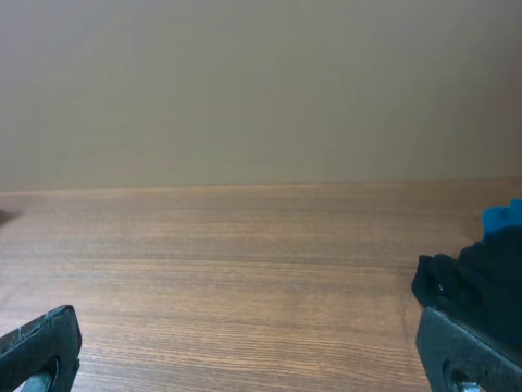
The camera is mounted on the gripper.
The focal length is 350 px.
the black garment at <510, 289> horizontal side vs hand: Right
forward reach from the jaw tips to the black garment at <510, 289>: 182 mm
